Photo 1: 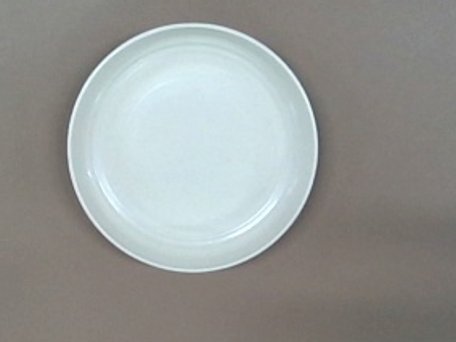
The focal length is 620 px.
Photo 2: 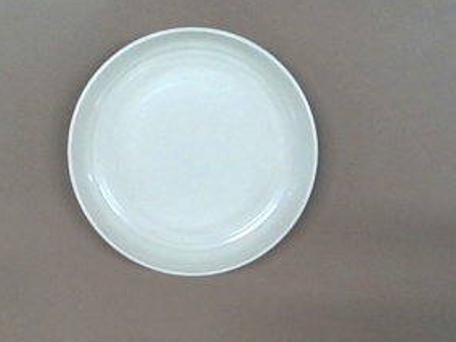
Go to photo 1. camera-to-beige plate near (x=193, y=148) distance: 51 centimetres
